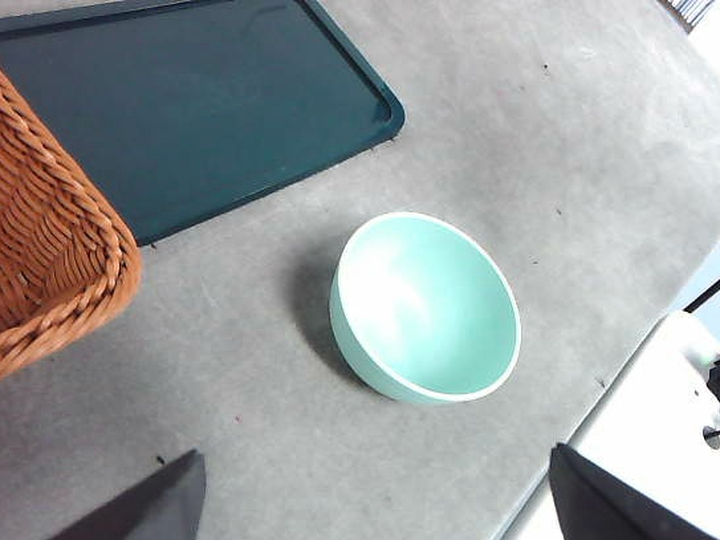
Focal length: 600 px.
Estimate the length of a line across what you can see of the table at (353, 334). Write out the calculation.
Physical size ≈ 25.5 cm
Edges: (224, 216), (524, 489)
Apparent size = √((524 - 224)² + (489 - 216)²) = 406 px
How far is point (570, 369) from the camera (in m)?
0.451
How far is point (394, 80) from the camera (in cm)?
50.8
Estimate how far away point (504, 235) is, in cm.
48.5
